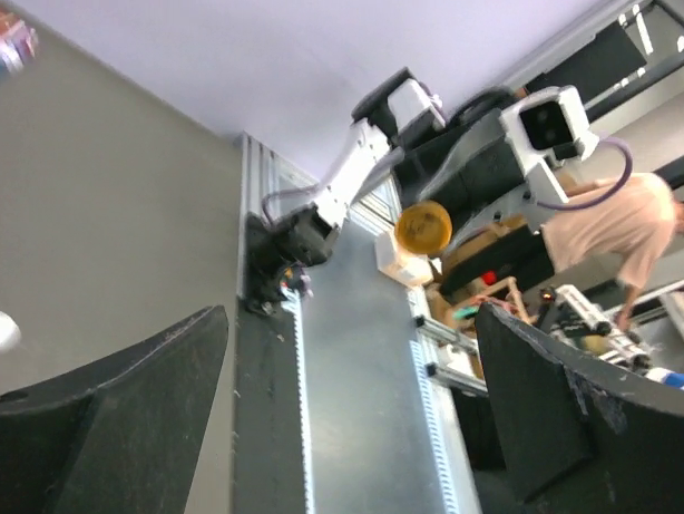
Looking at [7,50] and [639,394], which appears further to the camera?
[7,50]

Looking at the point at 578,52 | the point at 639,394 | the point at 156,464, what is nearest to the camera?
the point at 639,394

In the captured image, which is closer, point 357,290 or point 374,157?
point 374,157

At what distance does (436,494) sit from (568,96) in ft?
2.37

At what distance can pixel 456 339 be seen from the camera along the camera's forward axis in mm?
1094

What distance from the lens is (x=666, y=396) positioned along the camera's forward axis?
0.07 m

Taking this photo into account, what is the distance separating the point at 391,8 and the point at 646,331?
3.35 meters

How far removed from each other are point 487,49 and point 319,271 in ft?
1.73

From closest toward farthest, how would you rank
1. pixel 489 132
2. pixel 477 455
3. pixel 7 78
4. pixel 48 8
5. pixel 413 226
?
pixel 413 226
pixel 489 132
pixel 7 78
pixel 48 8
pixel 477 455

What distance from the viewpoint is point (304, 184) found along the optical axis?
98.0cm

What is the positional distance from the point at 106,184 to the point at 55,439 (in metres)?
0.61

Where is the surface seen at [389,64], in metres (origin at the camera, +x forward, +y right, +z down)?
(0.804, 0.088, -0.357)

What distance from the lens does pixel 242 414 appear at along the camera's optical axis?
0.57m

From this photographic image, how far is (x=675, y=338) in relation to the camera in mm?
2970

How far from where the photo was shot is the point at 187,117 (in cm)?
79.5

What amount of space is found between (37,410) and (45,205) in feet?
1.80

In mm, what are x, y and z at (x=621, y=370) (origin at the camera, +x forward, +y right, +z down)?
(89, 58, 24)

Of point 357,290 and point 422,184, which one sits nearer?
point 422,184

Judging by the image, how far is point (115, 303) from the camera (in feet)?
1.70

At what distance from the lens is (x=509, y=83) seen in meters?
0.84

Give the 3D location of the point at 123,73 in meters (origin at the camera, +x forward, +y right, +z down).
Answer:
(0.730, -0.368, -0.309)

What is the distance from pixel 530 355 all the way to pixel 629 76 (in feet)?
3.42

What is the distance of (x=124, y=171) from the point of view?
62.6cm
